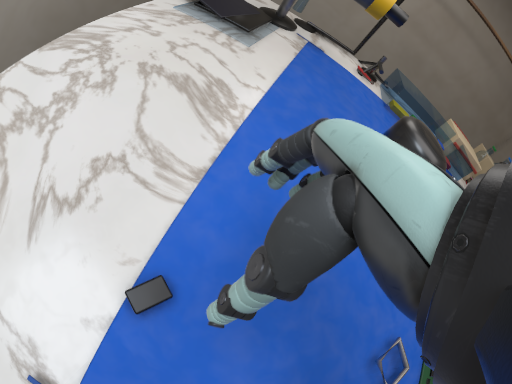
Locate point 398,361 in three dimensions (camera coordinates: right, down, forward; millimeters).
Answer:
(280, 333, 350)

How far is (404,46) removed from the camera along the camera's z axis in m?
1.94

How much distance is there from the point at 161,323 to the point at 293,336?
0.18 m

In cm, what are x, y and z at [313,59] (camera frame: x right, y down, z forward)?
(19.9, -45.8, 75.9)

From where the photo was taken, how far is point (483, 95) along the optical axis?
1.81 meters

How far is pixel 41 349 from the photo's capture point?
16.3 cm

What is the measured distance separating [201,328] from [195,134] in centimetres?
29.5

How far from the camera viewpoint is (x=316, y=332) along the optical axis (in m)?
0.32

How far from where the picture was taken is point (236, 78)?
521 mm

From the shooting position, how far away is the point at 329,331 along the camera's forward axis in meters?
0.33

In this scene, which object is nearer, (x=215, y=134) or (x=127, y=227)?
(x=127, y=227)

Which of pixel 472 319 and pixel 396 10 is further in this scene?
pixel 396 10

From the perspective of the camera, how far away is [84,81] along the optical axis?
0.34 metres

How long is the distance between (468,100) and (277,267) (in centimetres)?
324.2

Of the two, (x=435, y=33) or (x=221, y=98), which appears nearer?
(x=221, y=98)

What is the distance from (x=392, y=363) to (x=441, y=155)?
1.606 feet

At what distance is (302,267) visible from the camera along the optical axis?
83 millimetres

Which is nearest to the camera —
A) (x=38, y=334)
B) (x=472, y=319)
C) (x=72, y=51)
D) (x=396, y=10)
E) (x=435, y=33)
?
(x=472, y=319)

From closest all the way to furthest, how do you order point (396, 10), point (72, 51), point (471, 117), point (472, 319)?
point (472, 319), point (72, 51), point (396, 10), point (471, 117)

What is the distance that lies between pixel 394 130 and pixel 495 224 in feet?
2.00

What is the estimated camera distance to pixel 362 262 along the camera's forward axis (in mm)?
421

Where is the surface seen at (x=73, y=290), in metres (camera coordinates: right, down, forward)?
(-0.211, 0.114, 0.217)

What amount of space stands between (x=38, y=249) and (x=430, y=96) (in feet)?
10.49
